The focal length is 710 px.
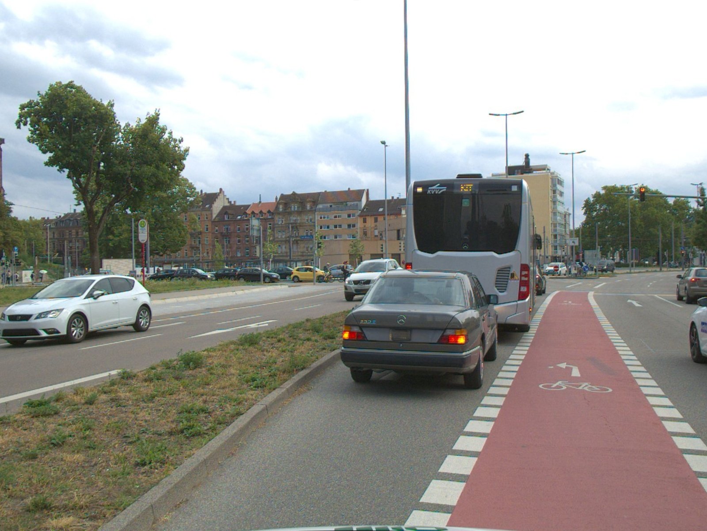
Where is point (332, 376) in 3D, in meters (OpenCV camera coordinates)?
(-0.28, 1.45, 9.79)

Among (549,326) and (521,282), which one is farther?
(549,326)

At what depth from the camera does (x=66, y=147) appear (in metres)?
38.2

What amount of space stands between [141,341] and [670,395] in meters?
11.1

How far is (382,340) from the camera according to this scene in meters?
8.41

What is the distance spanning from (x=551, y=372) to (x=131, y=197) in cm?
3495

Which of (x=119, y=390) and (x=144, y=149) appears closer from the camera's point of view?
(x=119, y=390)

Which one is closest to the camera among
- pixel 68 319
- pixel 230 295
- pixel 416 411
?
pixel 416 411

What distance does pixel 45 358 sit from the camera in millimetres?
13170

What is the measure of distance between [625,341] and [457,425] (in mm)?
8996

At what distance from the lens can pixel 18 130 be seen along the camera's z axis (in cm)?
3801

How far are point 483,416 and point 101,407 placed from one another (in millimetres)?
3861

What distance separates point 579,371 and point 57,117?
3623 centimetres

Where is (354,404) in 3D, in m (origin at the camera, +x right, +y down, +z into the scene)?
(0.01, 1.48, 8.00)

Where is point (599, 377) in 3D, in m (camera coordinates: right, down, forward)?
(3.45, 1.49, 9.98)

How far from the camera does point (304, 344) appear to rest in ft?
41.8

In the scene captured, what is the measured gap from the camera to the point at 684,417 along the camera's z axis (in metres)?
7.38

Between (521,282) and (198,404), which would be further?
(521,282)

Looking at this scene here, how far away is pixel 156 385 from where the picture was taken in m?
8.56

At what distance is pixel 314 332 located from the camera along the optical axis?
1487 centimetres

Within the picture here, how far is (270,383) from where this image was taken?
8.51m

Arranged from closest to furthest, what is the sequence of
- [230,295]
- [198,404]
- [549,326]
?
1. [198,404]
2. [549,326]
3. [230,295]

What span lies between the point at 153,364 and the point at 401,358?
399 cm
